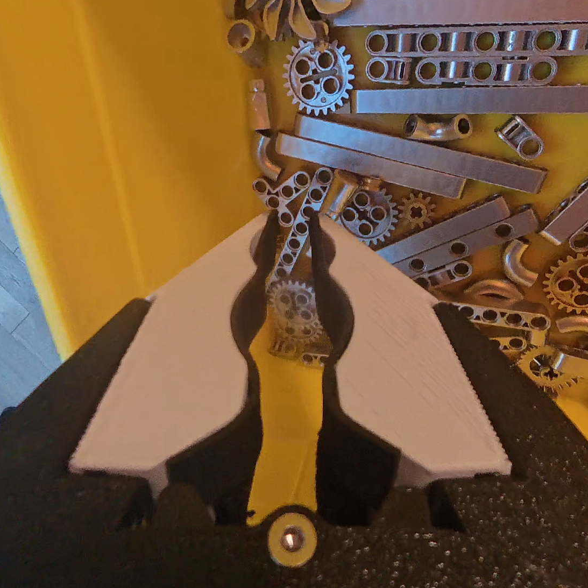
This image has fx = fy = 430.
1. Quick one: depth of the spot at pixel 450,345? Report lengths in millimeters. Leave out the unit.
86
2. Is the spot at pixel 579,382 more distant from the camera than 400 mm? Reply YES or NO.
NO.
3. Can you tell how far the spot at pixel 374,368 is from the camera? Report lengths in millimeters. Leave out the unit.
81
